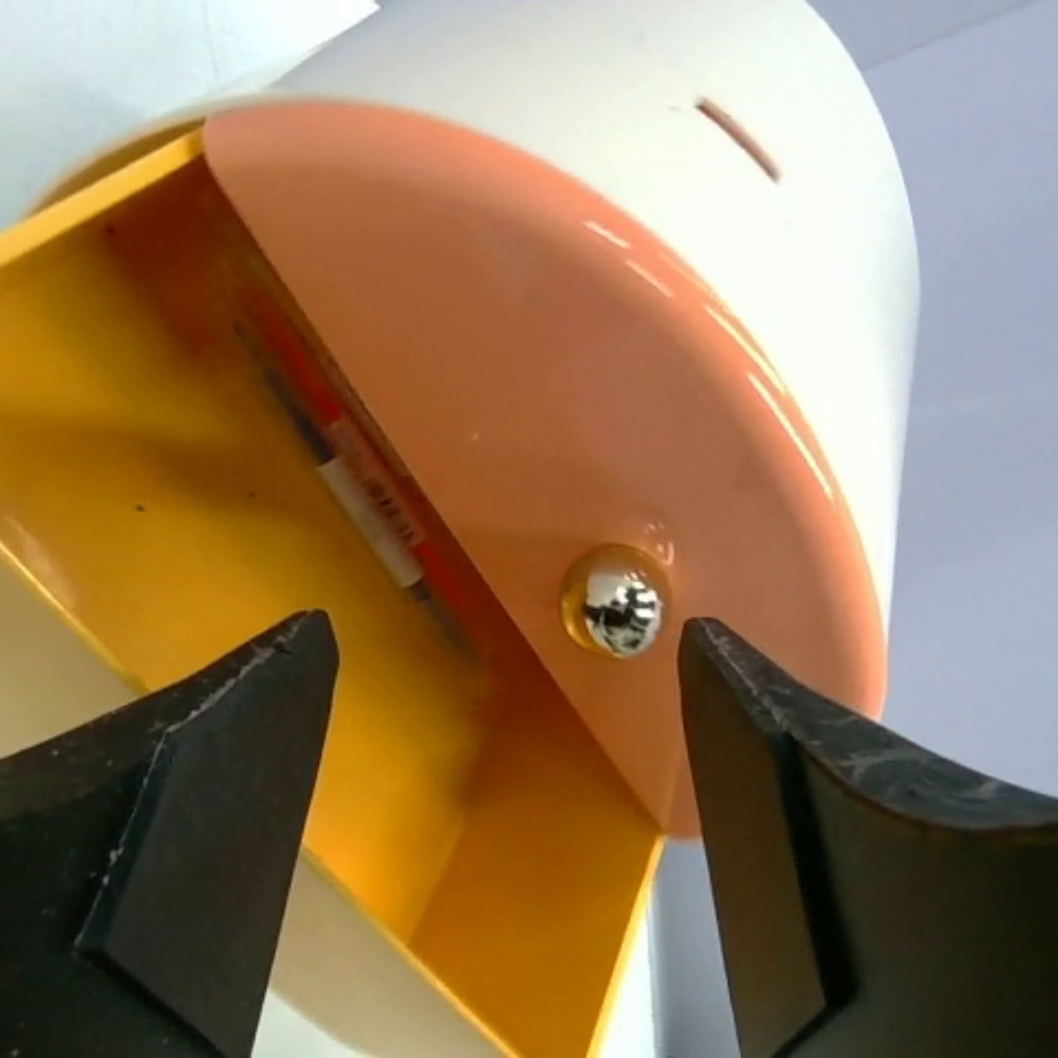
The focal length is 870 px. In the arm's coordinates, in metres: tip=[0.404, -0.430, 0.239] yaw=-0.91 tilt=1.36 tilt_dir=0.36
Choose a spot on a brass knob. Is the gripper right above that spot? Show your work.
Brass knob: at (618, 598)
Going straight down, the gripper lands at: (152, 689)
Gap right in the picture ≈ 0.026 m
Gap up in the picture ≈ 0.011 m
Picture right, in the arm's axes = (cos(yaw), sin(yaw)) = (cos(-0.91), sin(-0.91)) = (0.614, -0.790)
Picture up, in the arm's axes = (-sin(yaw), cos(yaw)) = (0.790, 0.614)
Move = gap right * picture right + gap up * picture up = 0.026 * (0.614, -0.790) + 0.011 * (0.790, 0.614) = (0.025, -0.014) m
New position = tip + move = (0.404, -0.430) + (0.025, -0.014) = (0.429, -0.444) m
Length of the move = sqrt(0.025^2 + (-0.014)^2) = 0.029 m
Lined up (within 0.02 m)? 0.029 >= 0.02, so no
